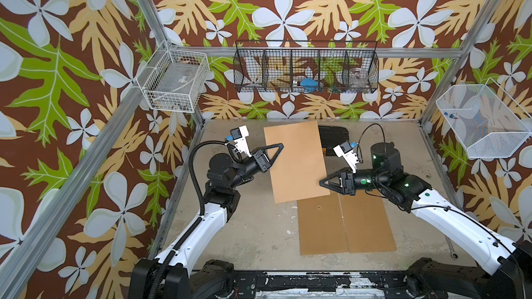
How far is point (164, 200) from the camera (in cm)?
96.4
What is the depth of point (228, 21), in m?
0.869
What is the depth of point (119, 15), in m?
0.712
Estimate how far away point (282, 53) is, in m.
0.939
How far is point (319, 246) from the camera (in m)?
0.840
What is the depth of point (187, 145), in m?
1.157
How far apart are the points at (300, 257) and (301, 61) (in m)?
0.758
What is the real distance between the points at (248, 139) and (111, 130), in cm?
36.9
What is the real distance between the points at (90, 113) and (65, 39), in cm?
17.5
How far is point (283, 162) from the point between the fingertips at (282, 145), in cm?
5.2
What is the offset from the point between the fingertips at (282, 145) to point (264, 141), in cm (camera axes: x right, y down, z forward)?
-5.1, -1.3, -1.3
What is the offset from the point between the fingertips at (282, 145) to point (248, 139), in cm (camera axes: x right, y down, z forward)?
-9.3, -1.6, -4.4
